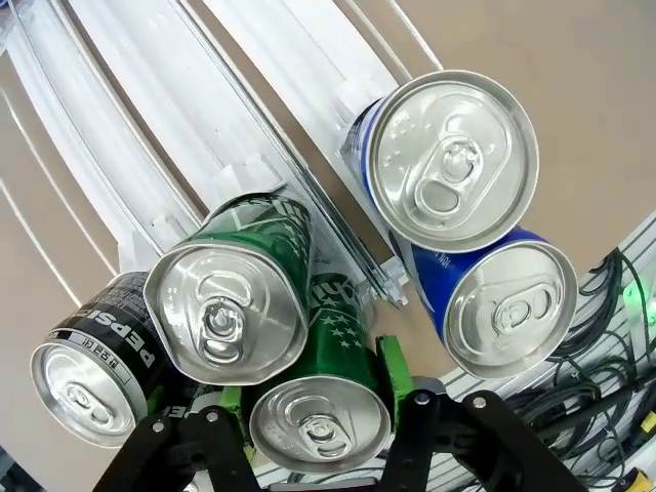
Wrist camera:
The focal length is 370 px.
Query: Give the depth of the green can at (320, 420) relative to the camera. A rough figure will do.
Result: Maybe 11 centimetres.
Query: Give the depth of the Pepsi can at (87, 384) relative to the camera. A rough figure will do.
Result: Maybe 11 centimetres.
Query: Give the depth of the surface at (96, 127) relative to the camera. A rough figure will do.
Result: Maybe 22 centimetres.
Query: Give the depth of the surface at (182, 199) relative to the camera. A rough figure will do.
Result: Maybe 23 centimetres.
